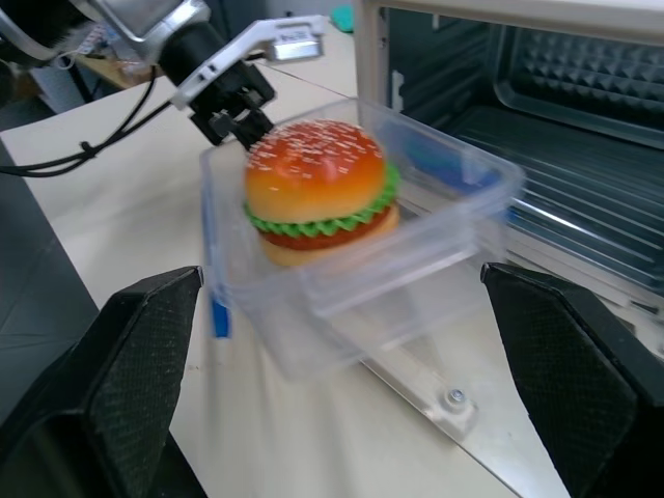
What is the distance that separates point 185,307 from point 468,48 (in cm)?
38.2

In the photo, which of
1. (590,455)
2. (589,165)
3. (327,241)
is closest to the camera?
(590,455)

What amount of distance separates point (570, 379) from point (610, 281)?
232mm

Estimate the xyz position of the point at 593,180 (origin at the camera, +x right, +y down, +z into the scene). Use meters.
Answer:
(0.219, -0.054, 0.330)

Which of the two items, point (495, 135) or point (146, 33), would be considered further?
point (495, 135)

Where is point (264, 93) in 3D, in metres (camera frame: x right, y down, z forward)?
(-0.043, -0.109, 0.293)

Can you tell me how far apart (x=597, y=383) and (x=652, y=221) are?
298 millimetres

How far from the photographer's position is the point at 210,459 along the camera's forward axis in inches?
9.36

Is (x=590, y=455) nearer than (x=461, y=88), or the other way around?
(x=590, y=455)

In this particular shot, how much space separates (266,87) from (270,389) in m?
0.21

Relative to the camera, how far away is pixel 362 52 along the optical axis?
0.943 feet

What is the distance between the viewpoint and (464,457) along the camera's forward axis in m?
0.22

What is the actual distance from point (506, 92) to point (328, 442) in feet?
1.25

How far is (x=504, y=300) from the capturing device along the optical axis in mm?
92

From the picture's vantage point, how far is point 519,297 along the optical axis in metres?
0.09

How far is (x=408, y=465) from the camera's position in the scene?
8.69 inches

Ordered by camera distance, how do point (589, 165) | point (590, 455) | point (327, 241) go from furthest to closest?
point (589, 165)
point (327, 241)
point (590, 455)

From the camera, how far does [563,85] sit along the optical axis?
39.5 centimetres

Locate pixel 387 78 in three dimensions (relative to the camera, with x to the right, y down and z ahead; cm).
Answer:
(4.7, -12.5, 30.5)

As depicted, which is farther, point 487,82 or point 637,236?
point 487,82

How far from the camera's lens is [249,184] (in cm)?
23.0

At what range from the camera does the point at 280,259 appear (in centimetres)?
24.0
